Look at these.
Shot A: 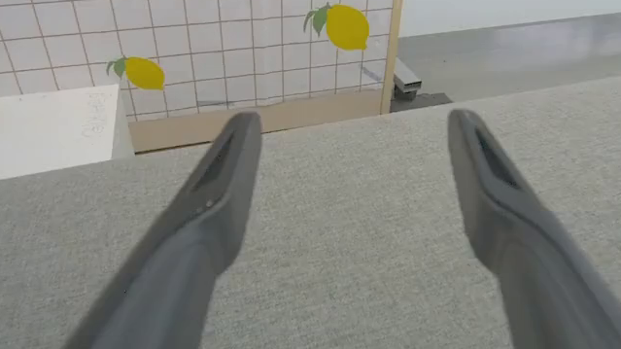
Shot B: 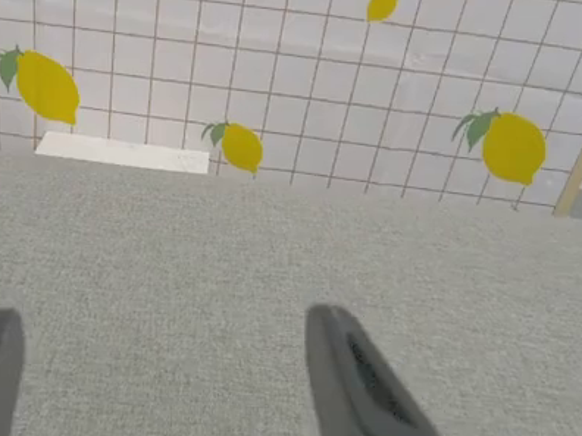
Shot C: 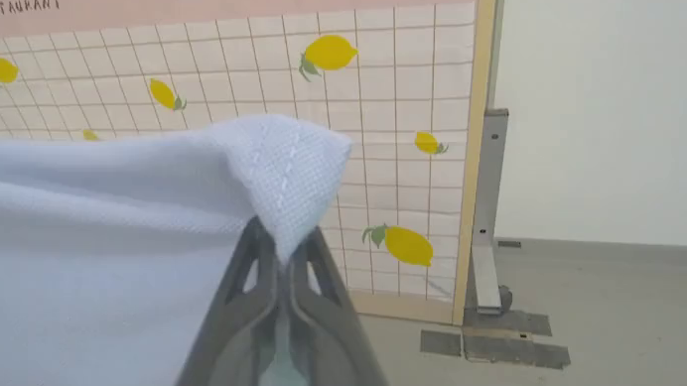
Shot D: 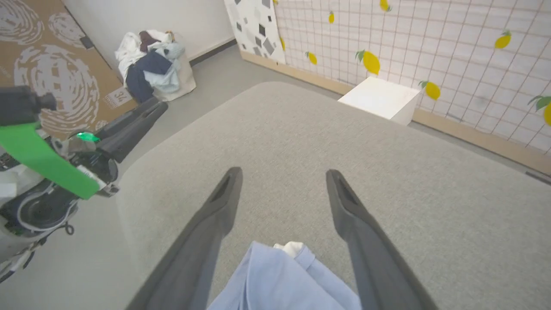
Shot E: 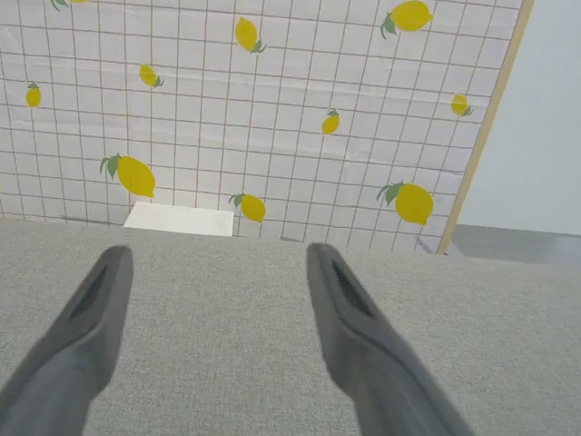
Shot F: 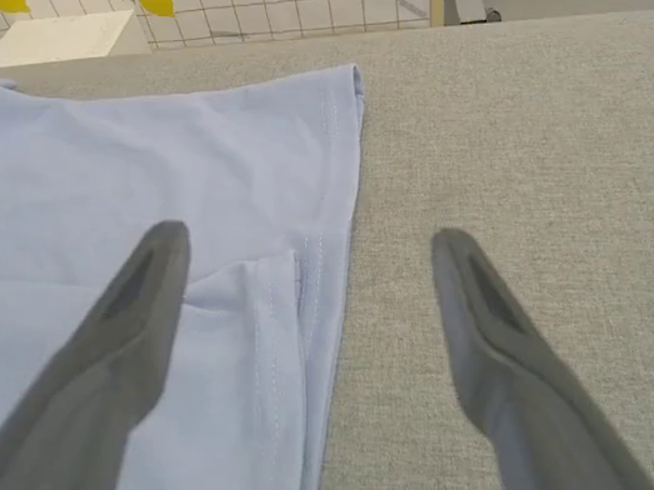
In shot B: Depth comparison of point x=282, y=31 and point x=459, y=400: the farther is point x=282, y=31.
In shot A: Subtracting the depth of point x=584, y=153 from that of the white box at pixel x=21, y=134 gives 36.6 cm.
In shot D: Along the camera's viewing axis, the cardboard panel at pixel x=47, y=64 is 115.8 cm out.
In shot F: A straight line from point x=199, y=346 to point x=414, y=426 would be 8.9 cm long.
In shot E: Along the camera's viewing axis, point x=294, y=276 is 39.6 cm out.
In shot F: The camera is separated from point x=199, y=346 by 25.0 cm.
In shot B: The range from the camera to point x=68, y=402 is 24.2 cm.
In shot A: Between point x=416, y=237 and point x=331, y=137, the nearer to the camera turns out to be point x=416, y=237.
